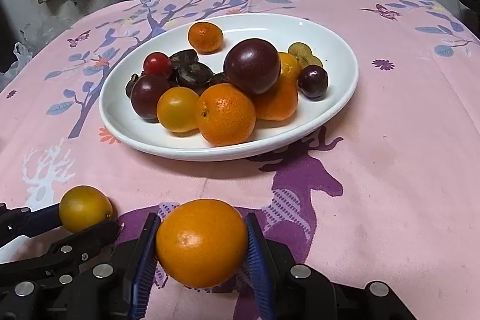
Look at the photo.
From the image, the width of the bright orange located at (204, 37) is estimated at 4.4 centimetres.
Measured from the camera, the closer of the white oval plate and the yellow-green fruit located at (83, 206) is the yellow-green fruit.
